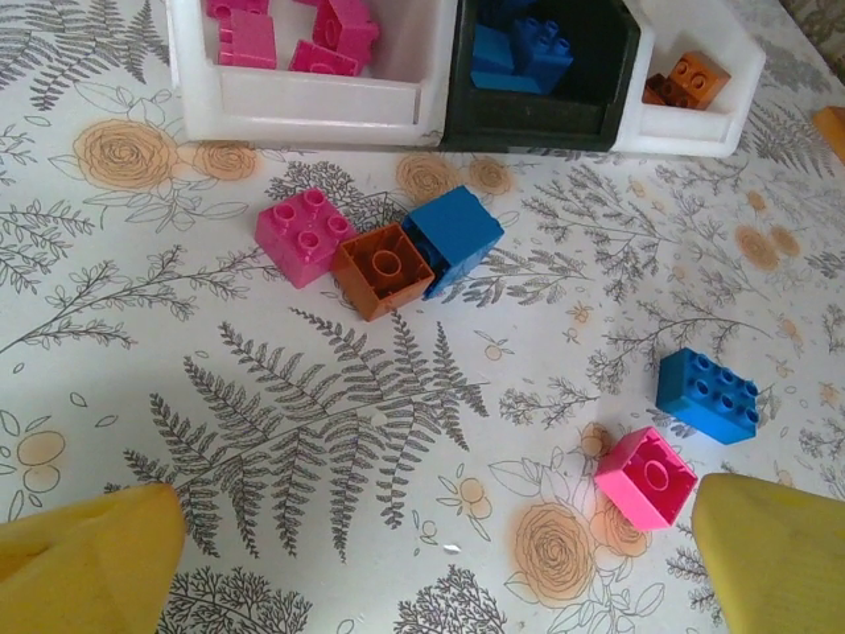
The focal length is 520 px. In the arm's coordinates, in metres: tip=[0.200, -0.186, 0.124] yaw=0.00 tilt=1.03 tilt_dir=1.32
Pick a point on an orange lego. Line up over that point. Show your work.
Orange lego: at (383, 274)
Going straight down, the gripper lands at: (317, 561)
Error right in the image ≈ 0.013 m
Error up in the image ≈ 0.110 m
Image right, in the arm's axes = (cos(yaw), sin(yaw)) = (cos(0.00), sin(0.00)) = (1.000, 0.000)
Image up, in the arm's axes = (-sin(yaw), cos(yaw)) = (0.000, 1.000)
Move = error right × image right + error up × image up = 0.013 × (1.000, 0.000) + 0.110 × (0.000, 1.000) = (0.013, 0.110) m
Target = tip + move = (0.200, -0.186) + (0.013, 0.110) = (0.213, -0.076) m
Length of the move = √(0.013² + 0.110²) = 0.111 m
Lined up before moving (within 0.02 m)? 0.111 ≥ 0.02, so no
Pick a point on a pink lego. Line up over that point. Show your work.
Pink lego: at (643, 476)
Going straight down, the gripper lands at: (317, 561)
Error right in the image ≈ 0.133 m
Error up in the image ≈ 0.035 m
Image right, in the arm's axes = (cos(yaw), sin(yaw)) = (cos(0.00), sin(0.00)) = (1.000, 0.000)
Image up, in the arm's axes = (-sin(yaw), cos(yaw)) = (0.000, 1.000)
Move = error right × image right + error up × image up = 0.133 × (1.000, 0.000) + 0.035 × (0.000, 1.000) = (0.133, 0.035) m
Target = tip + move = (0.200, -0.186) + (0.133, 0.035) = (0.333, -0.151) m
Length of the move = √(0.133² + 0.035²) = 0.138 m
Lined up before moving (within 0.02 m)? 0.138 ≥ 0.02, so no
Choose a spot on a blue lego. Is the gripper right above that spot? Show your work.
Blue lego: at (700, 390)
Going straight down, the gripper lands at: (317, 561)
Error right in the image ≈ 0.185 m
Error up in the image ≈ 0.083 m
Image right, in the arm's axes = (cos(yaw), sin(yaw)) = (cos(0.00), sin(0.00)) = (1.000, 0.000)
Image up, in the arm's axes = (-sin(yaw), cos(yaw)) = (0.000, 1.000)
Move = error right × image right + error up × image up = 0.185 × (1.000, 0.000) + 0.083 × (0.000, 1.000) = (0.185, 0.083) m
Target = tip + move = (0.200, -0.186) + (0.185, 0.083) = (0.385, -0.103) m
Length of the move = √(0.185² + 0.083²) = 0.203 m
Lined up (within 0.02 m)? 0.203 ≥ 0.02, so no
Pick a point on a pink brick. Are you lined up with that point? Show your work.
Pink brick: at (345, 29)
Going straight down, the gripper lands at: (317, 561)
Error right in the image ≈ -0.019 m, after correcting for the viewing angle (in raw pixels, the point is right of the landing spot)
Error up in the image ≈ 0.249 m
Image right, in the arm's axes = (cos(yaw), sin(yaw)) = (cos(0.00), sin(0.00)) = (1.000, 0.000)
Image up, in the arm's axes = (-sin(yaw), cos(yaw)) = (0.000, 1.000)
Move = error right × image right + error up × image up = -0.019 × (1.000, 0.000) + 0.249 × (0.000, 1.000) = (-0.019, 0.249) m
Target = tip + move = (0.200, -0.186) + (-0.019, 0.249) = (0.181, 0.063) m
Length of the move = √((-0.019)² + 0.249²) = 0.250 m
Lined up (within 0.02 m)? 0.250 ≥ 0.02, so no
